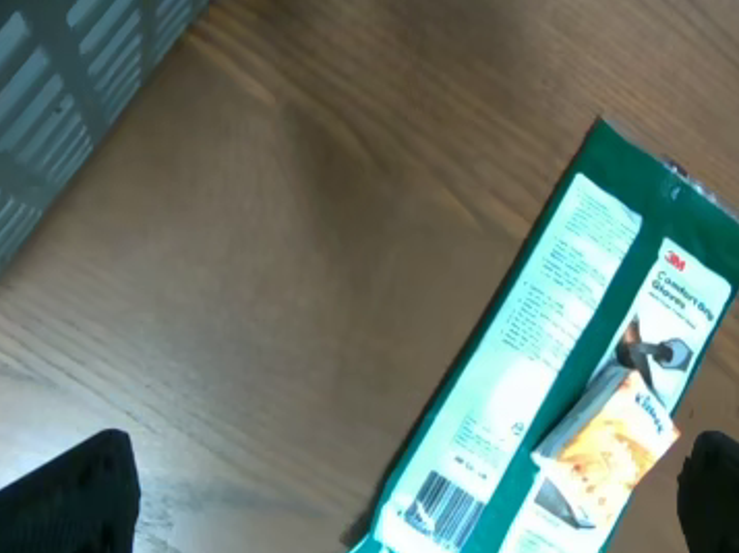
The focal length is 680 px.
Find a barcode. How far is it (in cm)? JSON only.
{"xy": [441, 516], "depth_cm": 36.0}
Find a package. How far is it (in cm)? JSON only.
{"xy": [611, 301], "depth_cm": 40.4}
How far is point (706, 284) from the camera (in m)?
0.427
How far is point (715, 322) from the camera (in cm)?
42.7
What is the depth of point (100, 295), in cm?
33.9
